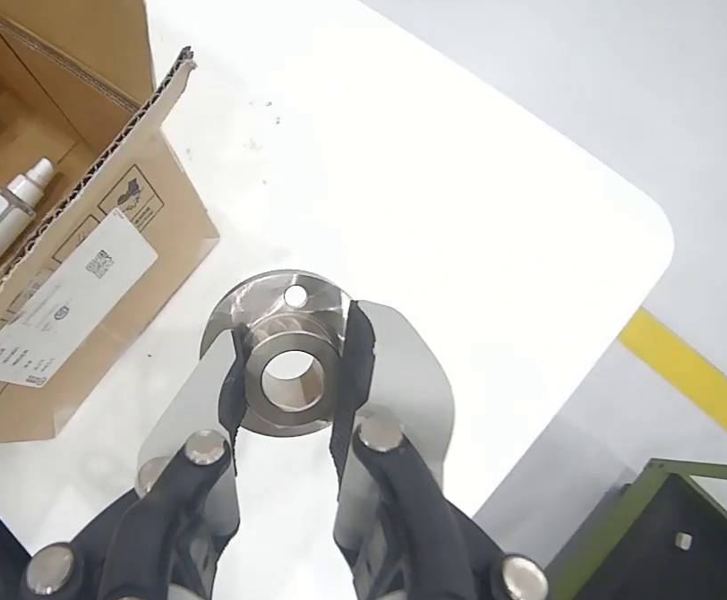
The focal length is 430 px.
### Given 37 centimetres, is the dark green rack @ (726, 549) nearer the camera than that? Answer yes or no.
no

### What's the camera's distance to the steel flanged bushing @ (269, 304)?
12.5 centimetres

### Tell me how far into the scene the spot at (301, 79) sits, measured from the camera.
43.7 centimetres

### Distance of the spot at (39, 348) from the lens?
24.4 centimetres

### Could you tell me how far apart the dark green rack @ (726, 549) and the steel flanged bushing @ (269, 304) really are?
110.2 centimetres

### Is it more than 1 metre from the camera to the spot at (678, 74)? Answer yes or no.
yes

